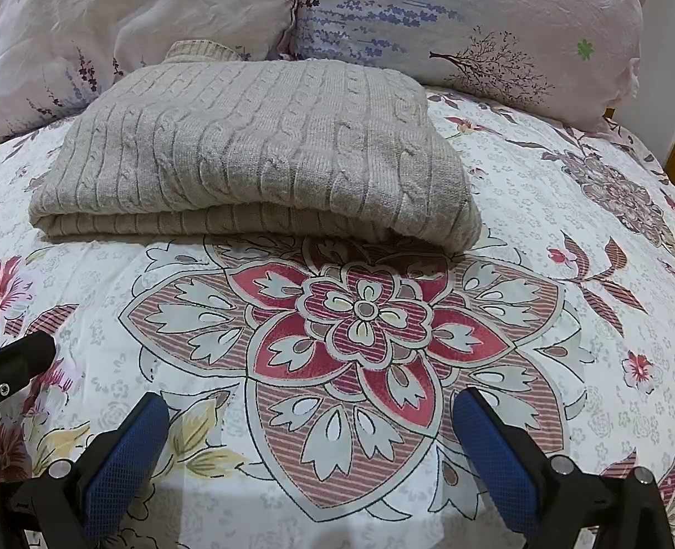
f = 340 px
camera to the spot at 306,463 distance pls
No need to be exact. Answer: Somewhere near 9 centimeters.
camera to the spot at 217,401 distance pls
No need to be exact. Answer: Somewhere near 10 centimeters.
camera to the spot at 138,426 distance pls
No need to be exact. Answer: Somewhere near 7 centimeters.
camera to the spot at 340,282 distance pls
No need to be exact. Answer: Somewhere near 13 centimeters.
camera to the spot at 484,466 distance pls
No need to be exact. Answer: Somewhere near 8 centimeters.
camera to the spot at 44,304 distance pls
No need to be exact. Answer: Somewhere near 11 centimeters.
